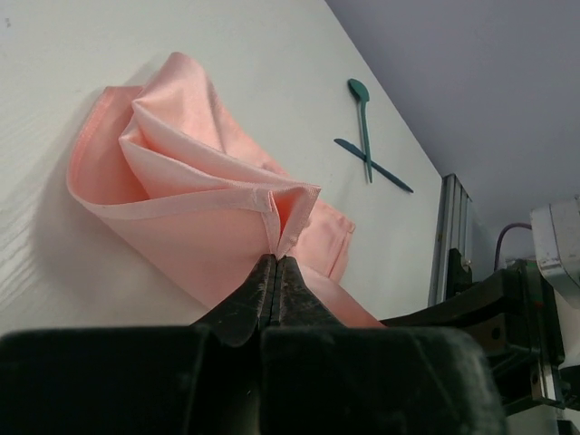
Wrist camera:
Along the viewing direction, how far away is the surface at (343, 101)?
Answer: 49.9 centimetres
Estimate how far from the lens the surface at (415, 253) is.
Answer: 52.5 centimetres
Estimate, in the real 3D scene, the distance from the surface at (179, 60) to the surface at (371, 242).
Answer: 29.3 centimetres
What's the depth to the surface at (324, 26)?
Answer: 52.7 centimetres
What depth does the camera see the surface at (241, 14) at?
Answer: 38.8 centimetres
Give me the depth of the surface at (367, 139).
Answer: 50.3 centimetres
